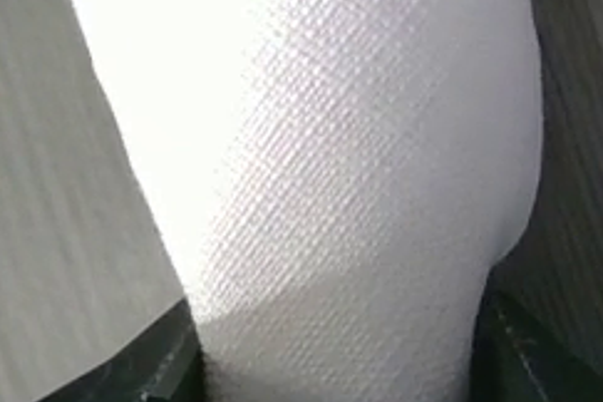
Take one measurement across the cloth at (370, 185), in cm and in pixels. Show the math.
Physical span ≈ 4.7 cm
Endpoints: (153, 206), (536, 169)
Apparent span = √((536 − 153)² + (206 − 169)²) = 385 px
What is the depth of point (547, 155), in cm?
13.8
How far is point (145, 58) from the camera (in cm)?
11.1
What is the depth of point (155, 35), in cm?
11.0
